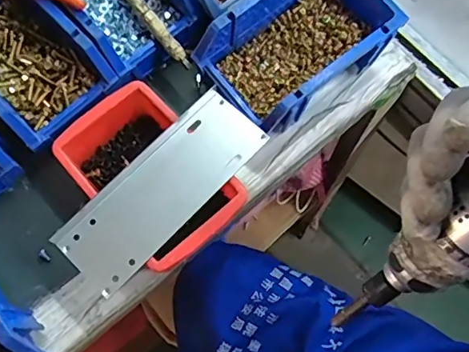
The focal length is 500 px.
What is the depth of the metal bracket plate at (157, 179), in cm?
40.6
